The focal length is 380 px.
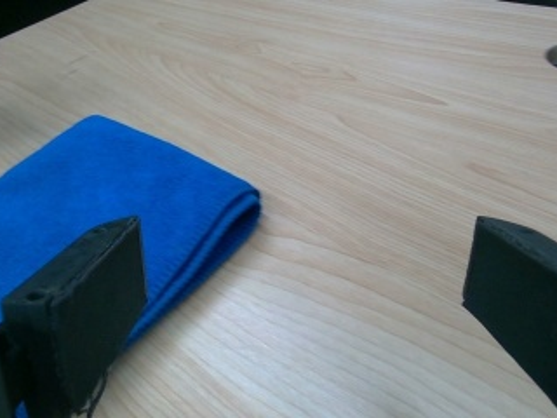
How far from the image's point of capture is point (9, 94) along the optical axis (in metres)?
0.349

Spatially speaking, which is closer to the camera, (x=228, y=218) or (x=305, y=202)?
(x=228, y=218)

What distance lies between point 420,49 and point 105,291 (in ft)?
1.078

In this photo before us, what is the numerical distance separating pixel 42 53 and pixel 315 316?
419mm

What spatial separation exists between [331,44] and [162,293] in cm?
27.6

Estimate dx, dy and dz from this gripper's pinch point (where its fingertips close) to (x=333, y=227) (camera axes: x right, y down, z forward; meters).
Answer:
(0.023, 0.003, 0.093)

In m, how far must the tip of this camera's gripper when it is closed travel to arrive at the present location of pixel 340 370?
0.076

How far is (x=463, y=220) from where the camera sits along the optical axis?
20.0 centimetres

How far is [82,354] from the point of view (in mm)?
65

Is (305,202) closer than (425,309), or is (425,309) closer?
(425,309)

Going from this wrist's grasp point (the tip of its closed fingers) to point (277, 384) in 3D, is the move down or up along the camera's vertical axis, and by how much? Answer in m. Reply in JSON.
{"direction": "down", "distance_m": 0.066}

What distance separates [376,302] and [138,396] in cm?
11.1

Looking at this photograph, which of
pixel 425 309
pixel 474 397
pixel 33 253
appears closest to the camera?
pixel 474 397

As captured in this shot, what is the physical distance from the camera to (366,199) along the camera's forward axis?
216 mm

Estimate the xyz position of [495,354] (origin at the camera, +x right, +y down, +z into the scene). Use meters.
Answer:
(0.088, 0.059, 0.154)

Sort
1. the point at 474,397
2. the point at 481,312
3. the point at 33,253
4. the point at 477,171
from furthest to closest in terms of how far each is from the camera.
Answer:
the point at 477,171 → the point at 33,253 → the point at 474,397 → the point at 481,312

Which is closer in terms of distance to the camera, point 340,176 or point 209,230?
point 209,230

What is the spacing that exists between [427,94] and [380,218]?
0.126 meters

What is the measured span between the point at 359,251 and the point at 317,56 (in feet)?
0.685

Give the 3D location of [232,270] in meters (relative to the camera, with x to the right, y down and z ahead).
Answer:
(-0.024, 0.032, 0.194)

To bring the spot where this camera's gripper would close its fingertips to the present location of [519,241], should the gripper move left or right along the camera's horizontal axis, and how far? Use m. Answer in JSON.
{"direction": "right", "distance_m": 0.043}

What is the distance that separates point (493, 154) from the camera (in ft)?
0.754

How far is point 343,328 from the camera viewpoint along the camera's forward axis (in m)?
0.168

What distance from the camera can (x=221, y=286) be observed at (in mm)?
189

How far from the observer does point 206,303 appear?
18.3cm

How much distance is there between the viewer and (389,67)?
0.308 meters

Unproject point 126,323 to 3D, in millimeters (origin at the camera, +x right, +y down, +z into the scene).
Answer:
(-33, 25, 81)
